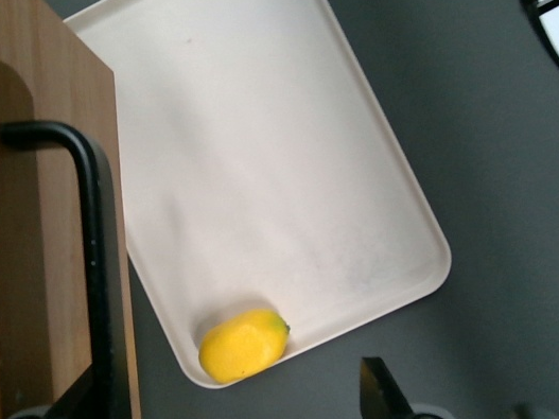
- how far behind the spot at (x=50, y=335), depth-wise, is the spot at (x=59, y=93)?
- 0.027 m.
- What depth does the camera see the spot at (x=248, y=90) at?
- 0.392 m.
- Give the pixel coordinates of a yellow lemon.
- (x=241, y=347)
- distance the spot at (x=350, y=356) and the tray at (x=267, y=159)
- 0.201 m.
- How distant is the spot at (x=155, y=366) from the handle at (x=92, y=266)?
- 0.305 m.
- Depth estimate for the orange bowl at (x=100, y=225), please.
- I don't see any orange bowl in this image.
